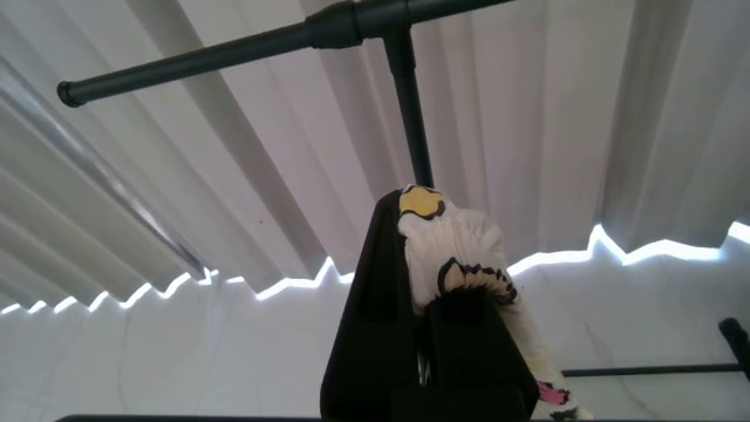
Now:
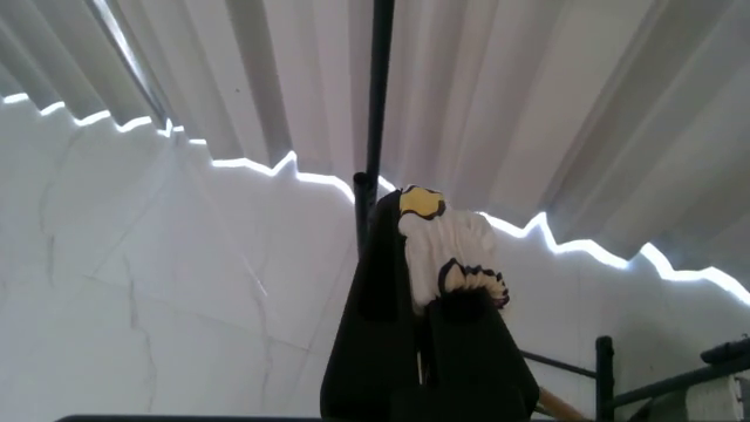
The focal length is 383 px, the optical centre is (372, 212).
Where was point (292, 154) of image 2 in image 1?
[329, 259]
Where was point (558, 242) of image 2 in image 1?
[627, 250]
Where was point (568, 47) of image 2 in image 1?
[562, 72]
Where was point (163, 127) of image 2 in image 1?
[202, 276]
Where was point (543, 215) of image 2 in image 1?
[598, 227]
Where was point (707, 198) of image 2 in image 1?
out of view
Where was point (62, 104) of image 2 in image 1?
[106, 294]
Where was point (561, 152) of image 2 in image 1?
[594, 165]
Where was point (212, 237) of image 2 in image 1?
[281, 370]
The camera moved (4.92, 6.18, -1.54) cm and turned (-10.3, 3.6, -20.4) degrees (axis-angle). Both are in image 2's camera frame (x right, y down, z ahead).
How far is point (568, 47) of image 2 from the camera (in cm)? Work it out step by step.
In image 1: (562, 72)
Lens distortion: small
Corrected for the turn = (562, 72) rotated by (10.3, -3.6, 20.4) degrees = (595, 72)
Disparity in x = 595 - 568 = 27 px
Pixels from centre = 595 - 372 = 223 px
Depth = (focal length * move right - pixels from centre * move ahead) / disparity = (383 * 4.92 - 223 * (-1.54)) / 27 = (1884.36 - (-343.42)) / 27 = 2227.78 / 27 = 82.5 cm
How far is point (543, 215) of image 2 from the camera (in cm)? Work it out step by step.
In image 1: (598, 227)
Lens distortion: small
Corrected for the turn = (598, 227) rotated by (10.3, -3.6, 20.4) degrees = (559, 231)
Disparity in x = 559 - 543 = 16 px
Pixels from centre = 559 - 372 = 187 px
Depth = (focal length * move right - pixels from centre * move ahead) / disparity = (383 * 4.92 - 187 * (-1.54)) / 16 = (1884.36 - (-287.98)) / 16 = 2172.34 / 16 = 135.8 cm
